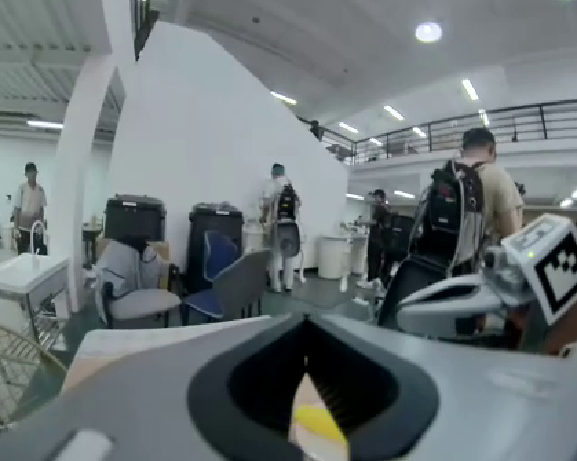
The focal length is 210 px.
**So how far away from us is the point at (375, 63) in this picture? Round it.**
Looks like 515 centimetres.

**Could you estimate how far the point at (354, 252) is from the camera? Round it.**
I'd say 401 centimetres.

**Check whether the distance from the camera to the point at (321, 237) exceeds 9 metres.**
No

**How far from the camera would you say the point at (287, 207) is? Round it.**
About 281 centimetres from the camera.

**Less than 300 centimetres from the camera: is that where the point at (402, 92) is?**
No

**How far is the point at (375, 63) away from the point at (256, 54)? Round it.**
The distance is about 390 centimetres.

